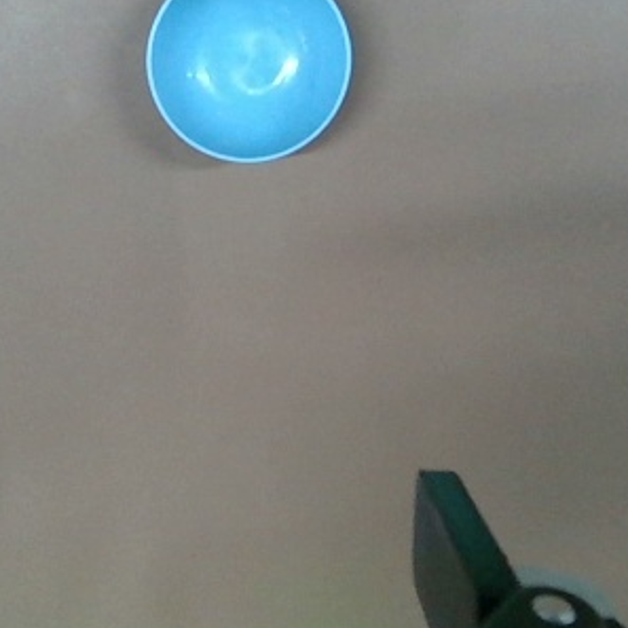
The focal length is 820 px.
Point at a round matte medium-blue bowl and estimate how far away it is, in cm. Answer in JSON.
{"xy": [250, 43], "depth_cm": 58.4}
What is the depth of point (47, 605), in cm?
68.4
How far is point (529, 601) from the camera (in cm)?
10.7
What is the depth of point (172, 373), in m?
0.64
